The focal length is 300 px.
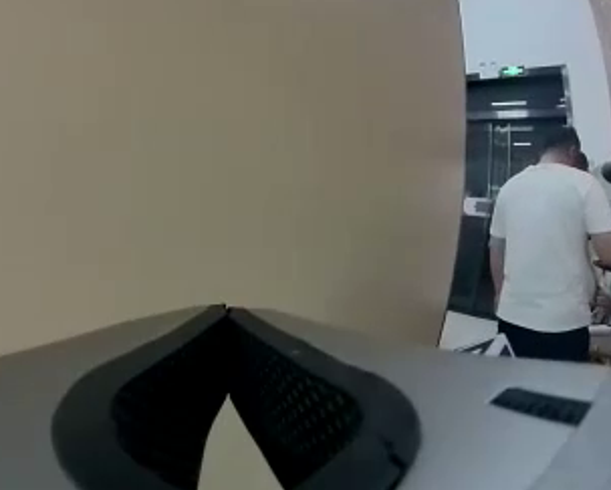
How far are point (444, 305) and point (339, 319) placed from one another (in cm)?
40.7

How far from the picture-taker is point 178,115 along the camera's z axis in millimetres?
216

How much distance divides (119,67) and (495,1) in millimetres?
5198

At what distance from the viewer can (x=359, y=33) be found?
36.0 centimetres

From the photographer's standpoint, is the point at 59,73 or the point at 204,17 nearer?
the point at 59,73

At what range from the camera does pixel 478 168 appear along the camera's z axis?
3.898 meters

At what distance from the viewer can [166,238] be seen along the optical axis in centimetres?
23.7

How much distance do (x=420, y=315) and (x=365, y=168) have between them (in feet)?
1.200

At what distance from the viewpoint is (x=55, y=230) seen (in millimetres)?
173

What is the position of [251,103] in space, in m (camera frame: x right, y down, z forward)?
(-0.048, -0.132, 0.263)

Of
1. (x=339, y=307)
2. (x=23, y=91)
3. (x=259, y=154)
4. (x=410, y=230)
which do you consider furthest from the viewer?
(x=410, y=230)

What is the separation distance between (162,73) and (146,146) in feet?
0.206

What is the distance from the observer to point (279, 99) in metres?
0.286

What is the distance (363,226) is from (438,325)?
0.436 metres

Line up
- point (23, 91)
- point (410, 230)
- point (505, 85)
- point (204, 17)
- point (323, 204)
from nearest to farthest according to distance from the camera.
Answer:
1. point (23, 91)
2. point (204, 17)
3. point (323, 204)
4. point (410, 230)
5. point (505, 85)

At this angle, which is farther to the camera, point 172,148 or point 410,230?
point 410,230

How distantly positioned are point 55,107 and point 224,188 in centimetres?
15.8

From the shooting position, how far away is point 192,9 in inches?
7.73

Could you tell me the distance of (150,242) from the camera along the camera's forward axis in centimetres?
22.8

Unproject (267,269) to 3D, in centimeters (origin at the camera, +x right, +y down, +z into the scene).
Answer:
(-3.9, 2.6, 32.4)

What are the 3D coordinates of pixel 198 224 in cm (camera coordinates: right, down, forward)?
(-9.2, -1.5, 25.6)

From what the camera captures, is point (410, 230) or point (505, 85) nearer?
point (410, 230)

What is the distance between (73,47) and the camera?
142 mm
